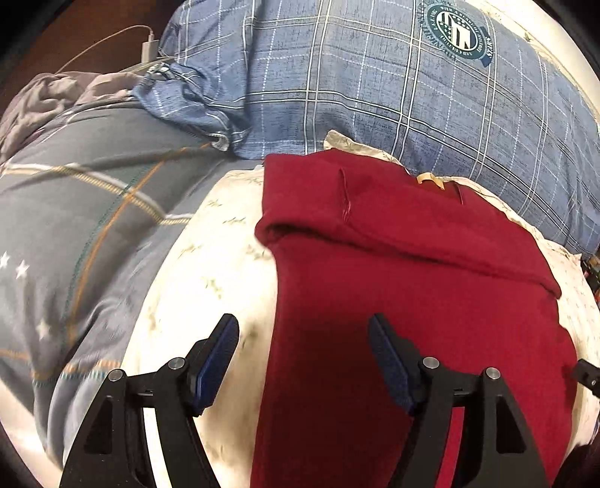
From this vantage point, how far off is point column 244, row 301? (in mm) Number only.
162
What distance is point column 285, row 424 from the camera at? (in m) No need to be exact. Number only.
0.11
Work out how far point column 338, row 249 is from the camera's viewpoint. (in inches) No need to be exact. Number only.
7
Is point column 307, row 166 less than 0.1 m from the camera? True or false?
false
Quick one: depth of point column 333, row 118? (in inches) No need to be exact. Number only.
12
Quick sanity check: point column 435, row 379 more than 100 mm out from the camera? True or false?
false
